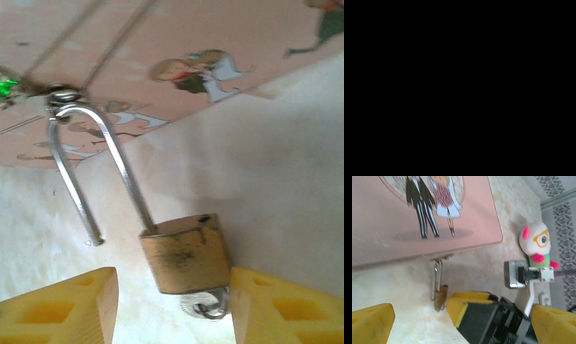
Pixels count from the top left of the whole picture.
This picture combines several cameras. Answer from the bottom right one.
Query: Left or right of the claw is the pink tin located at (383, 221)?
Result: left
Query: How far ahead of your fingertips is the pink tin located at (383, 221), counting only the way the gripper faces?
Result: 4.6 cm
